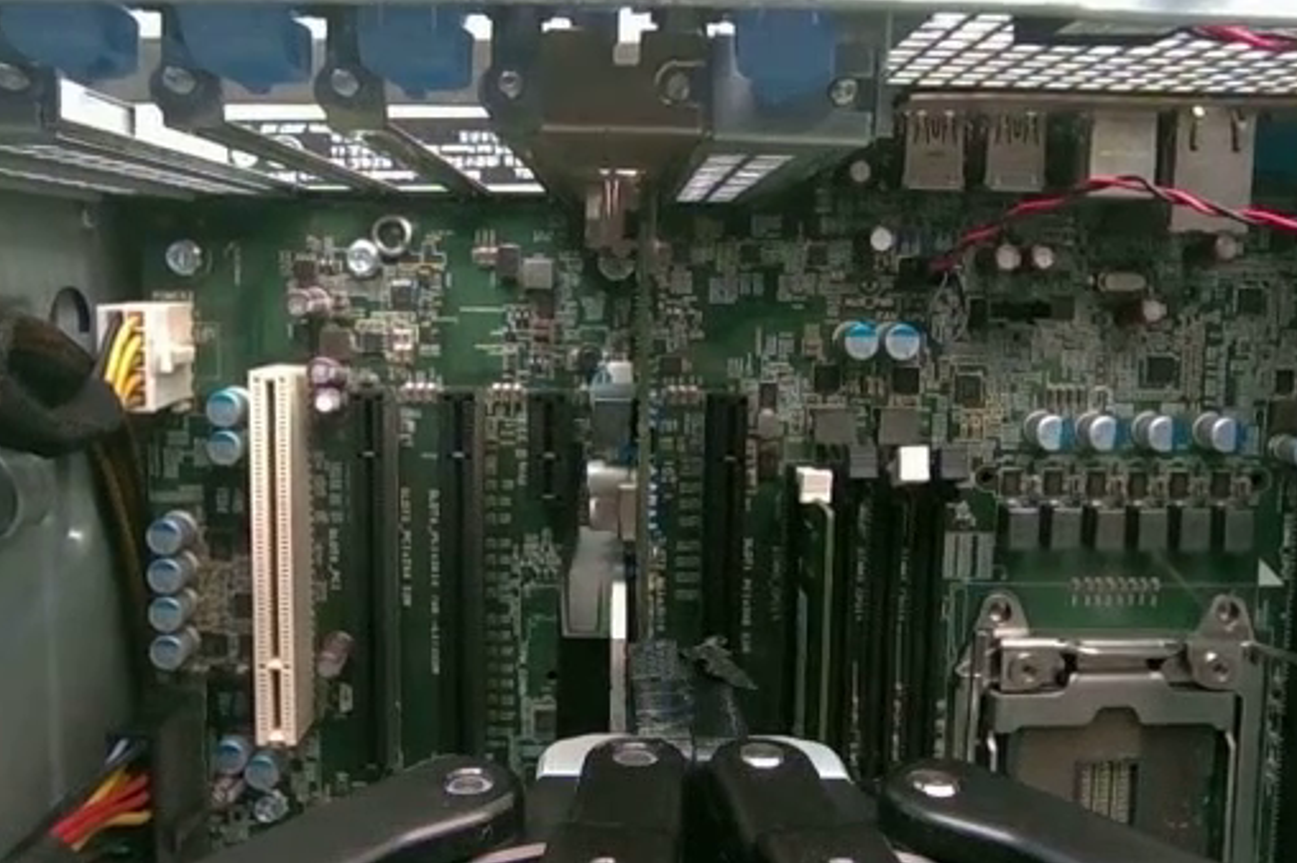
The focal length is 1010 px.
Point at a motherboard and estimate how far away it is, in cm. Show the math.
Position in the image: (815, 468)
Endpoints: (150, 464), (1296, 495)
Size in the image = √((1296 − 150)² + (495 − 464)²) = 1146 px
Actual size ≈ 27.3 cm
Depth = focal length × actual size / size in the image = 1010 × 27.3 / 1146 = 24.1 cm
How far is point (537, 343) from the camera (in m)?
0.235
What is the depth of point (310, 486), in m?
0.234
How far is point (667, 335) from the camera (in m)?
0.235
